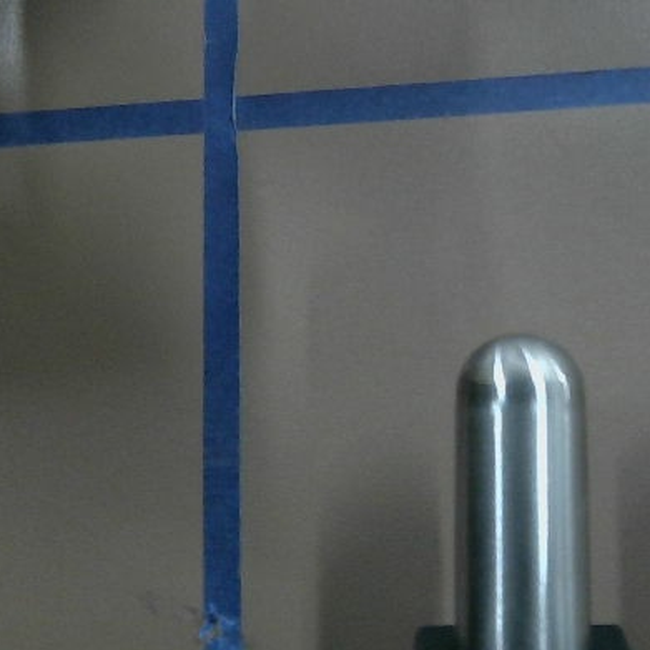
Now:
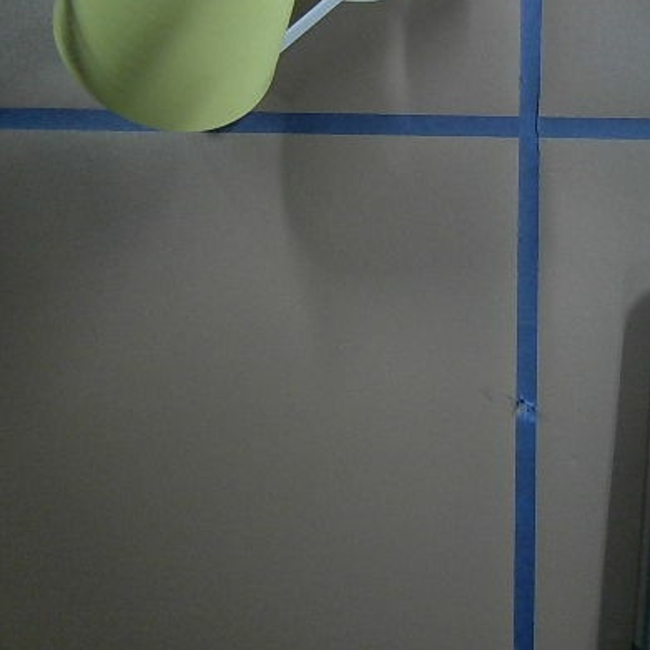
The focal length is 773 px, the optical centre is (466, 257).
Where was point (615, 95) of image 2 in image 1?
[367, 50]
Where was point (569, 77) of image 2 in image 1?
[286, 27]
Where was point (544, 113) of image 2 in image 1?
[245, 91]
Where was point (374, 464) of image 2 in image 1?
out of view
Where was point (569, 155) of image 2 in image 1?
[290, 156]
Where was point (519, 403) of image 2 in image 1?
[209, 621]
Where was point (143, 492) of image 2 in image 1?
out of view
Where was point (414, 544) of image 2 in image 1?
out of view
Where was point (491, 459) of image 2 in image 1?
out of view
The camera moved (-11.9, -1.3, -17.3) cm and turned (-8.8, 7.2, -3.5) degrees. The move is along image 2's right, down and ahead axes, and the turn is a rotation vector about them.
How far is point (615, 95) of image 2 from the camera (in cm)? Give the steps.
In image 1: (367, 50)
Lens distortion: small
Corrected for the turn = (367, 50) rotated by (8.8, -7.2, 3.5) degrees = (275, -100)
Parallax in x = 275 - 615 = -340 px
Pixels from centre = 275 - 466 = -191 px
Depth = (focal length × move right - pixels from centre × move ahead) / parallax = (773 × (-11.9) - (-191) × (-17.3)) / (-340) = (-9198.7 - 3304.3) / (-340) = -12503 / (-340) = 36.8 cm
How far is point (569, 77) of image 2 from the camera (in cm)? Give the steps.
In image 1: (286, 27)
Lens distortion: small
Corrected for the turn = (286, 27) rotated by (8.8, -7.2, 3.5) degrees = (185, -137)
Parallax in x = 185 - 569 = -384 px
Pixels from centre = 185 - 466 = -281 px
Depth = (focal length × move right - pixels from centre × move ahead) / parallax = (773 × (-11.9) - (-281) × (-17.3)) / (-384) = (-9198.7 - 4861.3) / (-384) = -14060 / (-384) = 36.6 cm
